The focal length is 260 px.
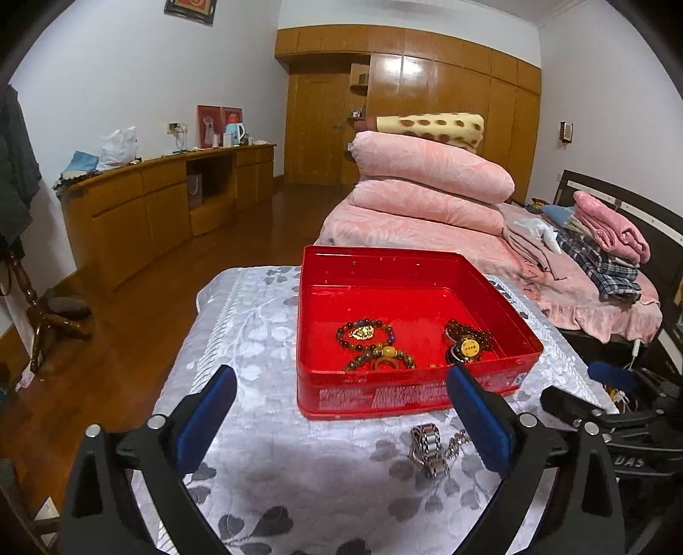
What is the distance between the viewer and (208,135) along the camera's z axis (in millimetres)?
1968

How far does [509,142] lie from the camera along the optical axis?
245.4 cm

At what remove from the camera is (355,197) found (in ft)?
3.19

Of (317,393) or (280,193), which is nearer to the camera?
(317,393)

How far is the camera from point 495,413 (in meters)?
0.07

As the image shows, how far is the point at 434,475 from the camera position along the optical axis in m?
0.16

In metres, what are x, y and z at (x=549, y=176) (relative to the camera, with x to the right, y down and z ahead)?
(2.438, -1.348, 2.136)

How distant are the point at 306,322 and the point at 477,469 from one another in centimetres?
25.1

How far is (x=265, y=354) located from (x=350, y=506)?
17.9 centimetres

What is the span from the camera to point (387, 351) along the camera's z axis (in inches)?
10.91

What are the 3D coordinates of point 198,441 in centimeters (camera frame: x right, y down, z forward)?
(-4.7, 5.0, 6.7)

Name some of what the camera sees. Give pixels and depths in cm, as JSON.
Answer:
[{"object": "silver watch", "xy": [427, 448], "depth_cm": 17.7}, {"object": "red box", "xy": [410, 392], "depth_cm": 19.8}]

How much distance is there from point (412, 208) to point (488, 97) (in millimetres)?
2929

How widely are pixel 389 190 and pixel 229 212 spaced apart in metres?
1.50

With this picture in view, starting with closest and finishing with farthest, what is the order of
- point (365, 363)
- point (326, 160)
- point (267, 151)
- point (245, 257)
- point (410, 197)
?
1. point (365, 363)
2. point (410, 197)
3. point (245, 257)
4. point (267, 151)
5. point (326, 160)

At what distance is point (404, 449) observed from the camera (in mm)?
190

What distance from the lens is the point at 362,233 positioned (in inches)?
31.60

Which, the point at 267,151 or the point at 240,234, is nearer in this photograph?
the point at 240,234
